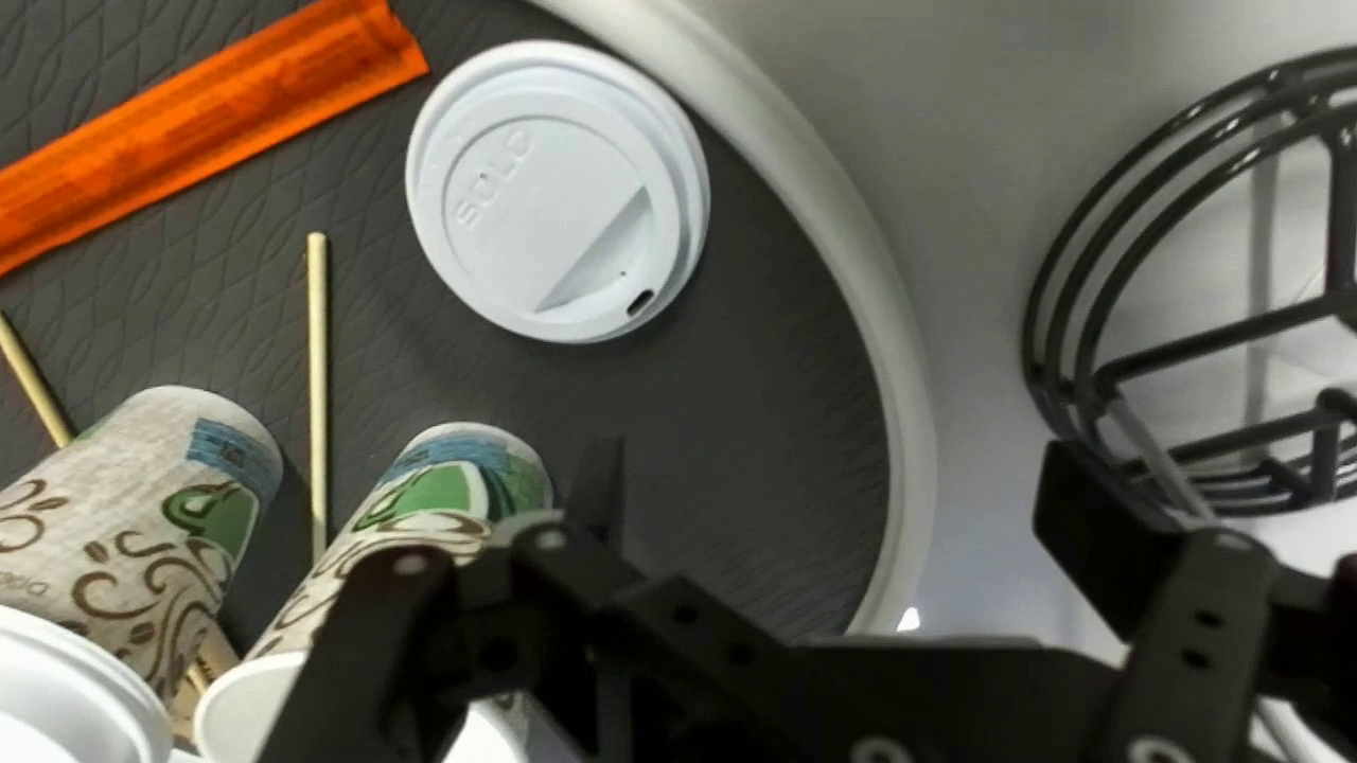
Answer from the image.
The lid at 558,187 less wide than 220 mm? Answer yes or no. yes
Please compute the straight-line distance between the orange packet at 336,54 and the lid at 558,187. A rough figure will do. 73 mm
